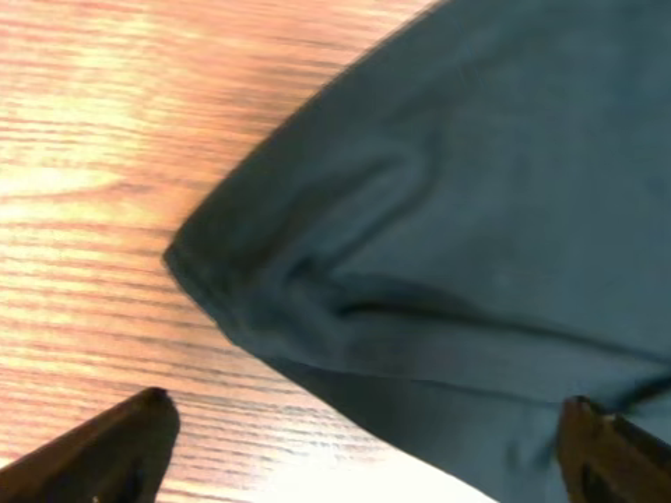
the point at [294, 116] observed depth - 17.2 cm.
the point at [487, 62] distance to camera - 16.3 cm.
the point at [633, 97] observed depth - 15.9 cm.
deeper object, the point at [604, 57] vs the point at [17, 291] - The point at [17, 291].
